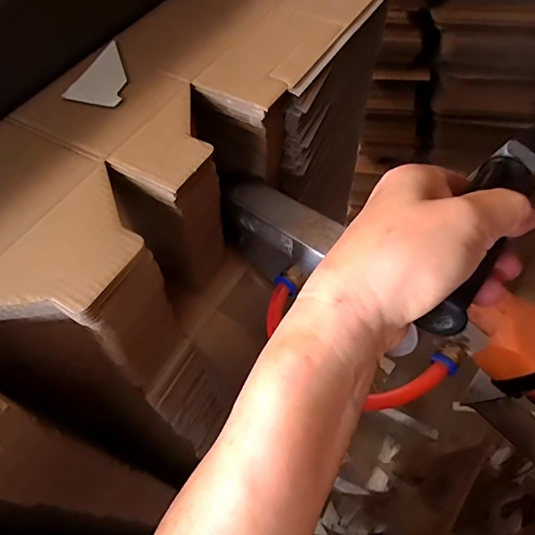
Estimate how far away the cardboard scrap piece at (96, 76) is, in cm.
30.1
